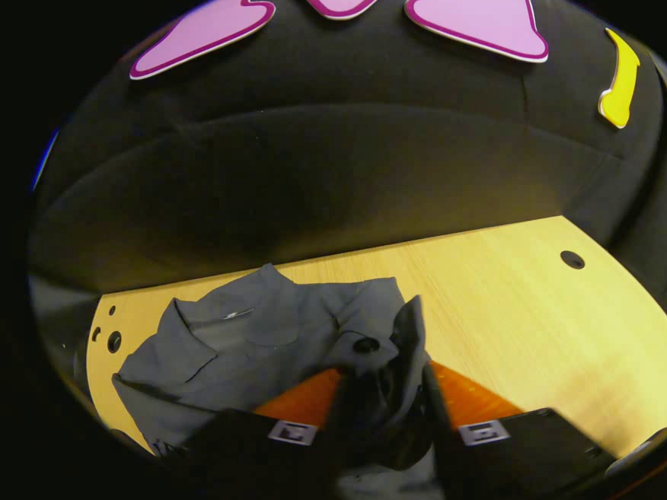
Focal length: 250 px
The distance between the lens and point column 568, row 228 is 32.4 centimeters.
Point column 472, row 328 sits 23.5 centimeters from the camera.
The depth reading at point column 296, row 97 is 14.6 centimeters.
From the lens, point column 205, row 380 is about 23.1 centimeters away.
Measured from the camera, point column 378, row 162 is 21.4 centimeters away.
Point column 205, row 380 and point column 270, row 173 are 27.6 centimeters apart.
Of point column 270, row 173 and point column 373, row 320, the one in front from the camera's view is point column 270, row 173.
